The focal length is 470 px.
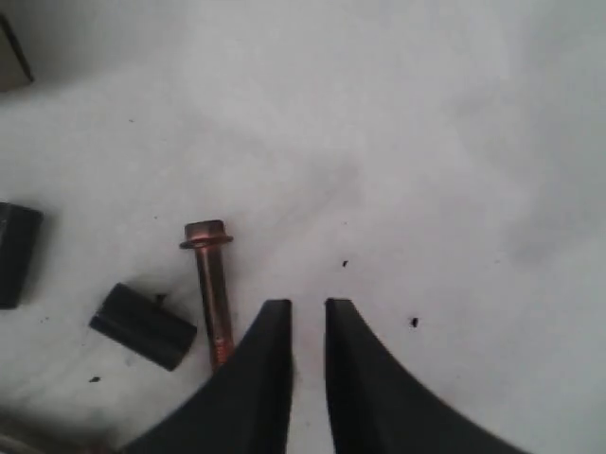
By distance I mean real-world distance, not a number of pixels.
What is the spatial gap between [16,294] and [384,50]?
0.568 ft

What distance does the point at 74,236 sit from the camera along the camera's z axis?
0.549ft

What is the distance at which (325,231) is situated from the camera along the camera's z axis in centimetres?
19.5

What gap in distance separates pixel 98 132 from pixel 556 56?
0.727 ft

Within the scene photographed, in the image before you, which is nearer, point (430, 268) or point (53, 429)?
point (53, 429)

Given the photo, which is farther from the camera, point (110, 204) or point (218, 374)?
point (110, 204)

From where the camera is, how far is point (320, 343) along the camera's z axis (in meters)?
0.190

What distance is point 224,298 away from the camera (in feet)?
0.584

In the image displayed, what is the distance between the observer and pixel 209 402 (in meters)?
0.073

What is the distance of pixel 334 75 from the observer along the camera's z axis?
204 mm

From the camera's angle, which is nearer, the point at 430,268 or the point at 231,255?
the point at 231,255

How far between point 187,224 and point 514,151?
15.8cm

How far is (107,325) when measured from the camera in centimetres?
15.6

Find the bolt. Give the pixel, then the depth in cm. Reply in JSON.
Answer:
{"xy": [210, 285], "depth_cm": 17.5}

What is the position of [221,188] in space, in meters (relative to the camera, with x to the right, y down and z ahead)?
(-0.033, -0.007, 0.184)

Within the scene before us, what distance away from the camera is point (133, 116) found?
177mm

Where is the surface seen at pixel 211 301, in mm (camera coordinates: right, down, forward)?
(-34, 35, 175)

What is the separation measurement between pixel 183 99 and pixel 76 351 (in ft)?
0.327
